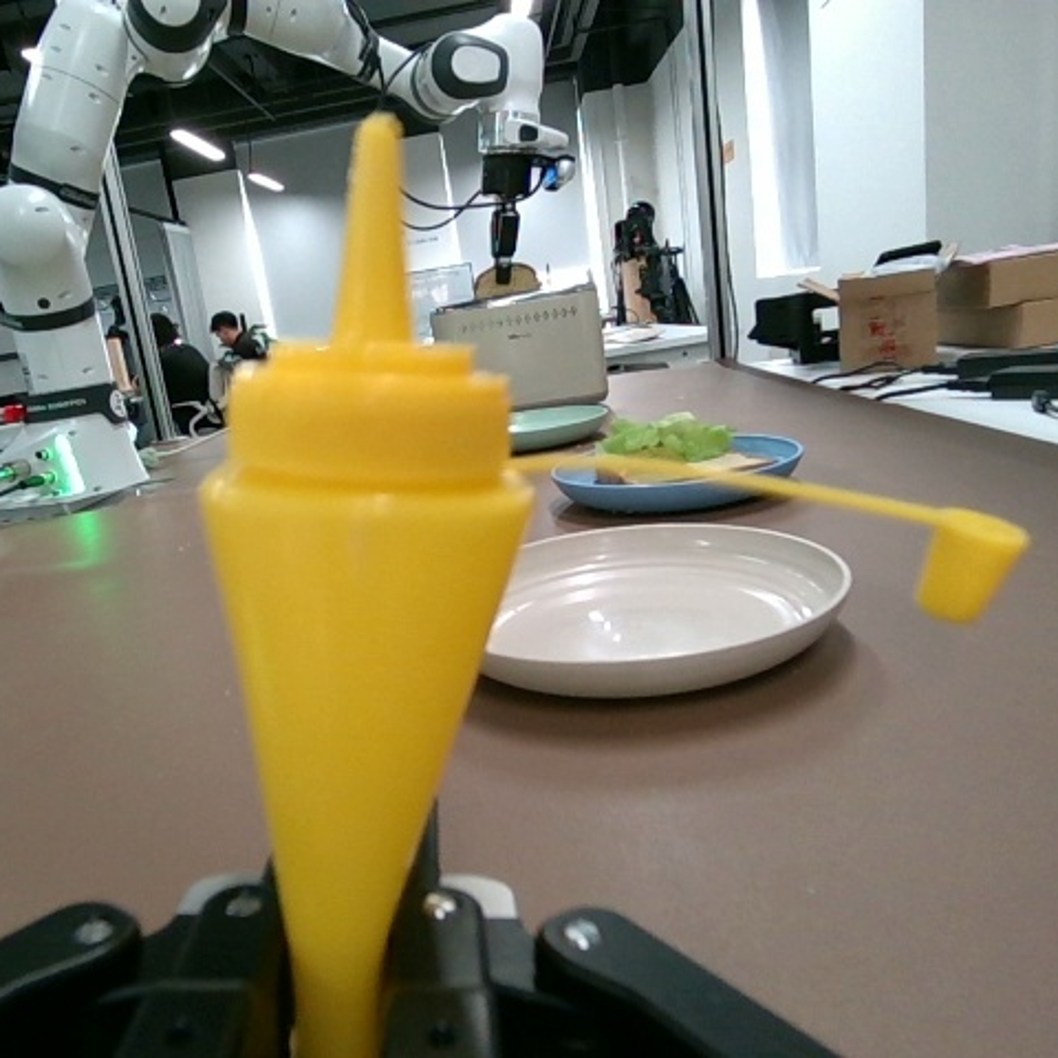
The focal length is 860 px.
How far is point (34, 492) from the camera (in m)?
1.093
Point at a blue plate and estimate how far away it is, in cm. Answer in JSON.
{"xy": [666, 497], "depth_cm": 61.2}
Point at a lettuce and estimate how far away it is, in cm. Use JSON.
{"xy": [679, 439], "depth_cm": 67.5}
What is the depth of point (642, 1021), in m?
0.094
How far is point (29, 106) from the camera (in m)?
1.041
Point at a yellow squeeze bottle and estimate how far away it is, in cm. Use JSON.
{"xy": [366, 512], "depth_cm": 9.4}
